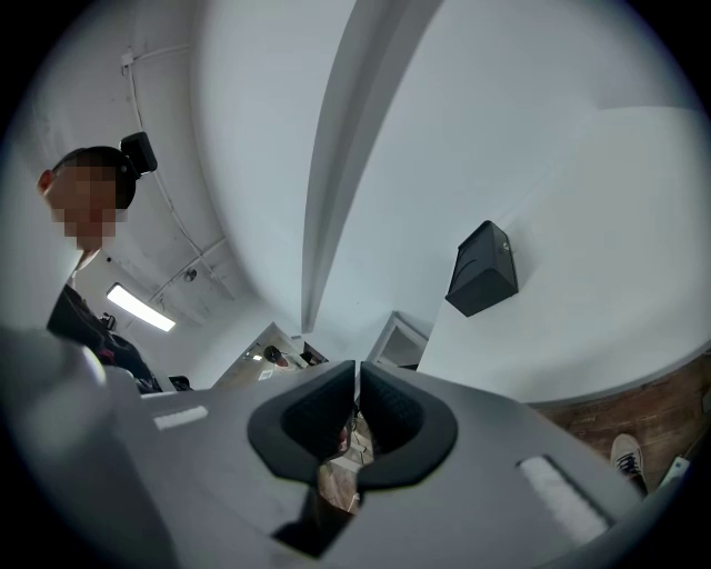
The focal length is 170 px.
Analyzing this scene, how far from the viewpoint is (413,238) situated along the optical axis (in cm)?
71.5

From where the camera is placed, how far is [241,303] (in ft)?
10.75

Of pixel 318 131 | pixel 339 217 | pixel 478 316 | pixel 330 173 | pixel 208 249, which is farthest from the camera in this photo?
pixel 208 249

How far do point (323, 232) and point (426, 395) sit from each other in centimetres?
105.0

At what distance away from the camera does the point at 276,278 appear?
172.4cm

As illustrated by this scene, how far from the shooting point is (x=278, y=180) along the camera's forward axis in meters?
0.73

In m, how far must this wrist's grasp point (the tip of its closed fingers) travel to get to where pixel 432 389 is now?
0.06

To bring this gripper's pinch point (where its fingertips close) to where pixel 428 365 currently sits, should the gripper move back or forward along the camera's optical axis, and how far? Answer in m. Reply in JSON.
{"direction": "forward", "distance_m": 0.277}

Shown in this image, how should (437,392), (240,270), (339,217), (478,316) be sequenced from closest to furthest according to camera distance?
(437,392)
(478,316)
(339,217)
(240,270)

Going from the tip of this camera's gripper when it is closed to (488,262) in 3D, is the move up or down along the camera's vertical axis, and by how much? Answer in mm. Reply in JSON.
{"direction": "up", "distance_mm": 89}

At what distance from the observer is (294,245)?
40.46 inches

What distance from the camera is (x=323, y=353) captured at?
3335 mm

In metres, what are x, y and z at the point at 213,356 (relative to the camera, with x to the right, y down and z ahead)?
(-3.020, 1.614, 2.751)

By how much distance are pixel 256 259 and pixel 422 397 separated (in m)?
2.07

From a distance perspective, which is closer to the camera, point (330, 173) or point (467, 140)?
point (467, 140)

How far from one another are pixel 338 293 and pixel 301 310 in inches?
30.38

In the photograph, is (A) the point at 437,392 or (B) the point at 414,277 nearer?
(A) the point at 437,392

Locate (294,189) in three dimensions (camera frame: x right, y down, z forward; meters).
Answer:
(-0.286, -0.426, 0.706)

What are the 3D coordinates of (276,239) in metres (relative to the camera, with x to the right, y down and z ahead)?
(-0.584, -0.298, 1.140)

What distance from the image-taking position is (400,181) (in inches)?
22.70

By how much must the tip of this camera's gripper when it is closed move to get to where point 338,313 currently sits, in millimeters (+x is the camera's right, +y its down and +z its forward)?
(-177, 297, 1606)

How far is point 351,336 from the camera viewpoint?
1.92 meters

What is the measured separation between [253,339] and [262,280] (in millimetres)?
1780

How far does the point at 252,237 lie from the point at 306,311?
112.5 cm

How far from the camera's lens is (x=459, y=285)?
34.3cm

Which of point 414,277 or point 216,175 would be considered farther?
point 216,175

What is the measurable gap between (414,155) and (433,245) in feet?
1.20
